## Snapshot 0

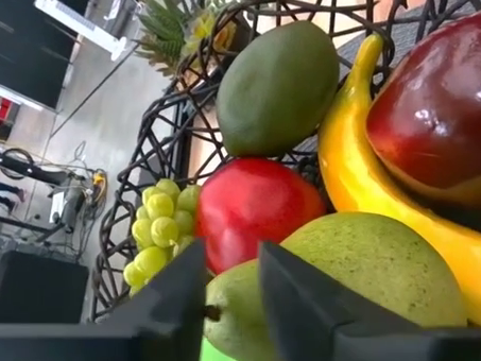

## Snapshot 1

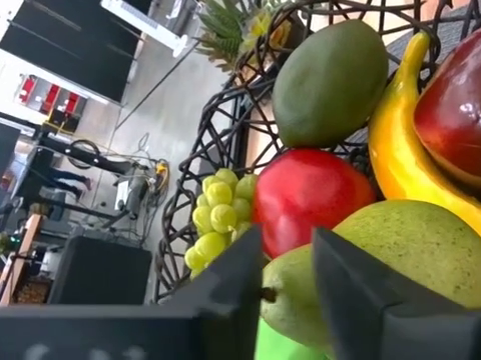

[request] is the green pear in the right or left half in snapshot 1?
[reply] right
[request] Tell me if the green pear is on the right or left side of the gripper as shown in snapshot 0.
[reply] right
